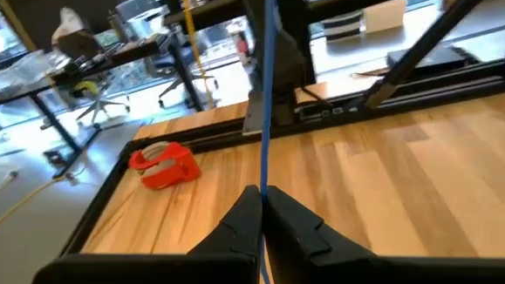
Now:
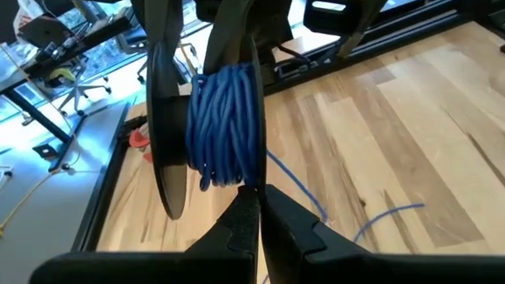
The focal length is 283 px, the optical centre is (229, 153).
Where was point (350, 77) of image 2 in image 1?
[377, 130]
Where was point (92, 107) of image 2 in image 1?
[108, 122]
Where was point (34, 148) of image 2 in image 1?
[44, 153]
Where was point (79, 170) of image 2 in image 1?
[82, 181]
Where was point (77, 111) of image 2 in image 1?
[93, 123]
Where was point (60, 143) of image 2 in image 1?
[70, 152]
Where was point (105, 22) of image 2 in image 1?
[135, 44]
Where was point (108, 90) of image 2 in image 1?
[127, 108]
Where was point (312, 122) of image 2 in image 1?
[330, 172]
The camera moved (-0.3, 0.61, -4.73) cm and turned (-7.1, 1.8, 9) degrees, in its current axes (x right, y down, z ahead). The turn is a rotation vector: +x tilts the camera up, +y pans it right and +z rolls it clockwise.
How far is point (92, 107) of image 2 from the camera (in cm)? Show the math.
In image 1: (108, 122)
Lens distortion: small
Corrected for the turn = (108, 122) rotated by (7.1, -1.8, -9) degrees = (89, 106)
Parallax in x = 89 - 92 = -3 px, too small to triangulate
Estimated depth ≈ 328.0 cm
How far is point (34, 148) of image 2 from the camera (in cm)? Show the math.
In image 1: (44, 153)
Lens distortion: small
Corrected for the turn = (44, 153) rotated by (7.1, -1.8, -9) degrees = (30, 148)
Parallax in x = 30 - 34 = -4 px, too small to triangulate
Estimated depth ≈ 288.9 cm
